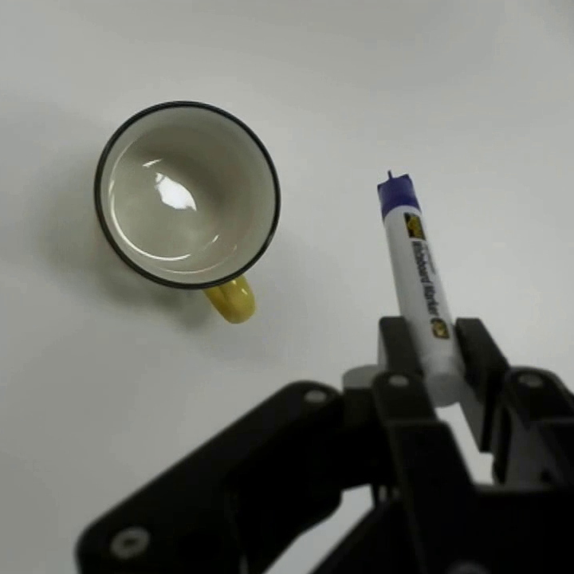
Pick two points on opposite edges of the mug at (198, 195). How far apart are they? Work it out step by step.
True size ≈ 9.4 cm
Endpoints: (94, 195), (280, 195)
Size in the image = 280 − 94 = 186 px
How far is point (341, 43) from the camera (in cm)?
42.5
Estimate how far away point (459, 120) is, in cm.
47.3
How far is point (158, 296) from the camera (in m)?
0.38
